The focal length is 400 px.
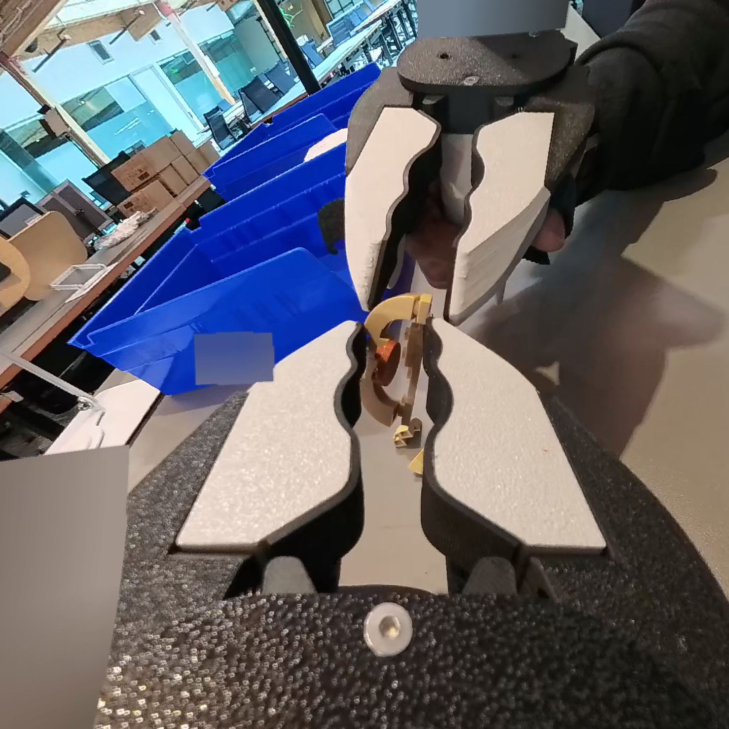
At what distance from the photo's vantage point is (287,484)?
7.3 cm

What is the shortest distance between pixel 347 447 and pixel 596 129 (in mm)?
264

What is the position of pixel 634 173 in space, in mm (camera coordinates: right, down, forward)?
(188, -133, 261)

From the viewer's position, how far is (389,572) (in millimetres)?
194

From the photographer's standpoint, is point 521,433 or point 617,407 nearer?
point 521,433

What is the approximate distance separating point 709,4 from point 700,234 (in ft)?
0.473

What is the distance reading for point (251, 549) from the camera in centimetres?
6.4

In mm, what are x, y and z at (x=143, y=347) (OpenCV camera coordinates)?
(-199, -15, 377)

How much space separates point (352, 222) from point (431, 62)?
0.089 metres

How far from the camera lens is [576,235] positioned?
288 millimetres

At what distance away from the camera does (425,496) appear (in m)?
0.074

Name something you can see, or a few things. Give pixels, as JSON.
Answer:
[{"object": "small tan brick assembly", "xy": [390, 321]}]

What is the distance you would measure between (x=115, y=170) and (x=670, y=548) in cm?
306.3

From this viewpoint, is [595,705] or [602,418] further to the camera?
[602,418]

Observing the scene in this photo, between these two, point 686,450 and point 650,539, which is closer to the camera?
point 650,539

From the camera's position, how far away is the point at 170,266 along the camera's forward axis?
0.495m

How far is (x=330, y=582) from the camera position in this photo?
0.664 ft

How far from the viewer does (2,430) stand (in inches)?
70.07
